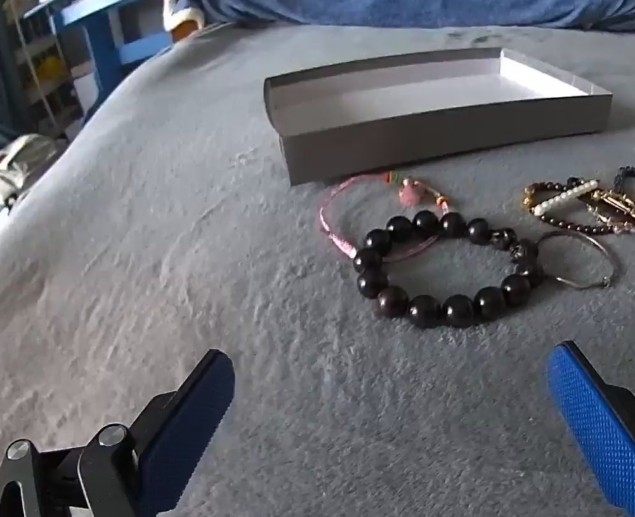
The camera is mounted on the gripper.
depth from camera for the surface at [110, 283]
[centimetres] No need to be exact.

22 centimetres

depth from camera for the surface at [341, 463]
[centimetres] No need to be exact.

12 centimetres

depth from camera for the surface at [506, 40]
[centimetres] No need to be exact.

57 centimetres

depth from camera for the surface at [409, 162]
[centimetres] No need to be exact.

27 centimetres

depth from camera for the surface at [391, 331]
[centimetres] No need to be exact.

16 centimetres

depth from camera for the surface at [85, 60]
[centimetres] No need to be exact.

151 centimetres

